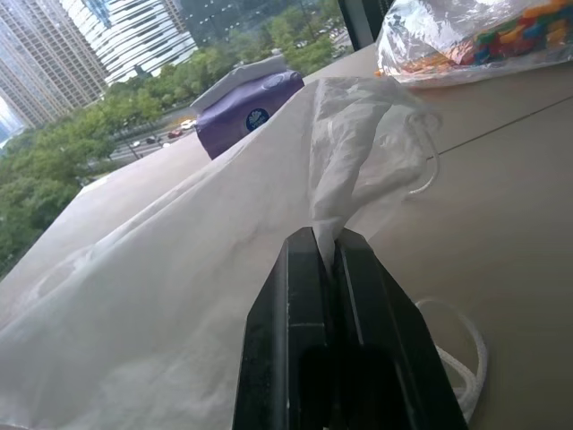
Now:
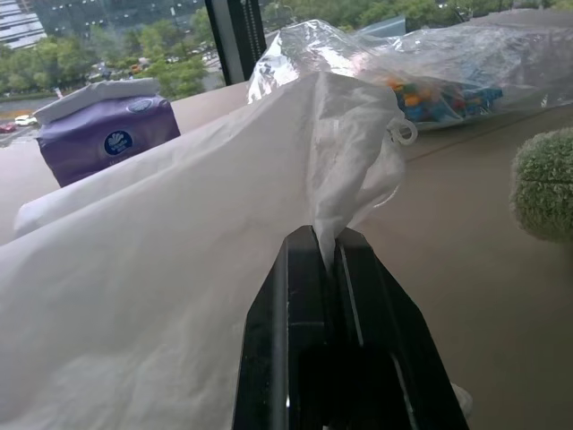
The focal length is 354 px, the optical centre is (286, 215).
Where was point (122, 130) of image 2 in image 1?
[259, 107]
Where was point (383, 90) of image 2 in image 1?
moved
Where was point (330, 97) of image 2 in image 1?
moved
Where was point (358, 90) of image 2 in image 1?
moved
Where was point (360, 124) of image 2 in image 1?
moved
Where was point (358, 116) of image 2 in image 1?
moved
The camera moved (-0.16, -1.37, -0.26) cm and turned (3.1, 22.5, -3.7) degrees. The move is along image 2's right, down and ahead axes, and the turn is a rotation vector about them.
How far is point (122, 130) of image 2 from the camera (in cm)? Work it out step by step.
Match in image 1: (259, 107)
Lens distortion: small
Corrected for the turn = (259, 107) rotated by (-3.1, -22.5, 3.7) degrees = (116, 111)
Shift in y = 111 - 130 = -19 px
Pixels from centre = 111 - 215 = -104 px
Depth = (focal length * move down - pixels from centre * move ahead) / shift = (354 * (-1.37) - (-104) * (-0.26)) / (-19) = (-484.98 - 27.04) / (-19) = -512.02 / (-19) = 26.9 cm
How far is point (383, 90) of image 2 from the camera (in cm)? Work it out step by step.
Match in image 1: it moved, so can't triangulate
Depth by eye: about 11.8 cm
